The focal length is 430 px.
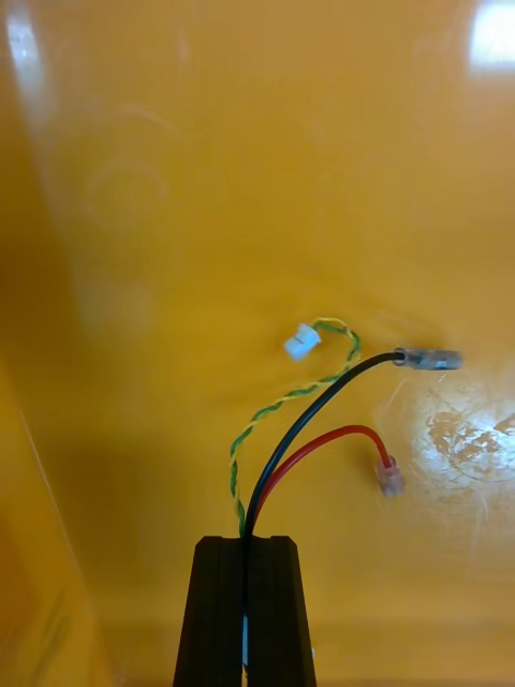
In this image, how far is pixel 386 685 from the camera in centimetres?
18.5

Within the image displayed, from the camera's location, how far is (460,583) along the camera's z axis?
0.520 ft

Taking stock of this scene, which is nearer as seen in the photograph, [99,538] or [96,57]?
[96,57]

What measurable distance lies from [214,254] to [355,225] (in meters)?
0.036

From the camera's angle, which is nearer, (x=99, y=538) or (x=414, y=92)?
(x=414, y=92)

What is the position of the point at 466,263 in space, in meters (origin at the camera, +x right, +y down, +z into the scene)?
(0.056, -0.020, 0.108)

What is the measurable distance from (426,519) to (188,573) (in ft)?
0.297

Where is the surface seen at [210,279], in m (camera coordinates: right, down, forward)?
(-0.010, -0.017, 0.112)

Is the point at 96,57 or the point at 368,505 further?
the point at 368,505

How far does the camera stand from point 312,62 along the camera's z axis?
0.091 meters

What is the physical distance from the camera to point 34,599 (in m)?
0.139

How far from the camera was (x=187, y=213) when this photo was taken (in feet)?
0.346

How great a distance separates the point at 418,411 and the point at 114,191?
105 mm

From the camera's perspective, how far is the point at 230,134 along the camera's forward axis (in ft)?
0.320

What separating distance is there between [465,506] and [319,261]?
0.100 meters

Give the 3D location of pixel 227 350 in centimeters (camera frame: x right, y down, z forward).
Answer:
(-0.6, 0.2, 12.1)

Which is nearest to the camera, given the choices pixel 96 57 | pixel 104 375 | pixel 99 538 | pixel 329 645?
pixel 96 57

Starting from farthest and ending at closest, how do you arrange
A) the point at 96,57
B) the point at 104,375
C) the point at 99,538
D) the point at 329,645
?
1. the point at 329,645
2. the point at 99,538
3. the point at 104,375
4. the point at 96,57

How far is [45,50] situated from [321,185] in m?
0.068

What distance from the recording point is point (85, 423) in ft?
0.437

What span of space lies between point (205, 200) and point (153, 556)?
0.426 ft

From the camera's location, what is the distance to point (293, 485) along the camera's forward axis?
141mm

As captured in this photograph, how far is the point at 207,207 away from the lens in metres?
0.105
